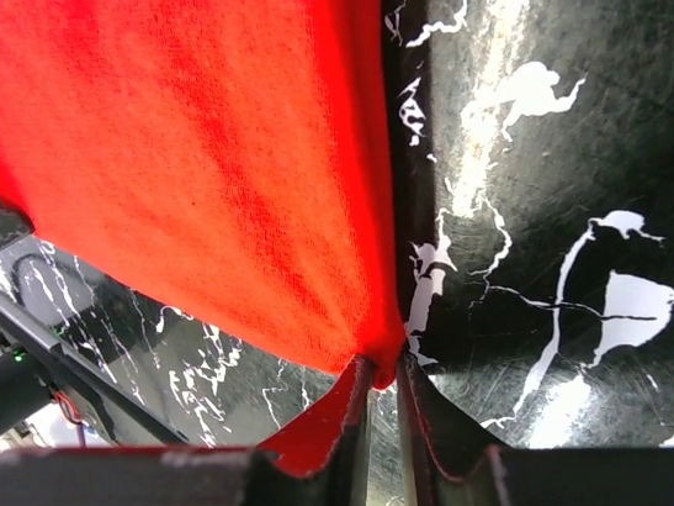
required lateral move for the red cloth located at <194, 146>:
Left
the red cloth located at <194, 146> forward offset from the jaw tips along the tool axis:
35 millimeters
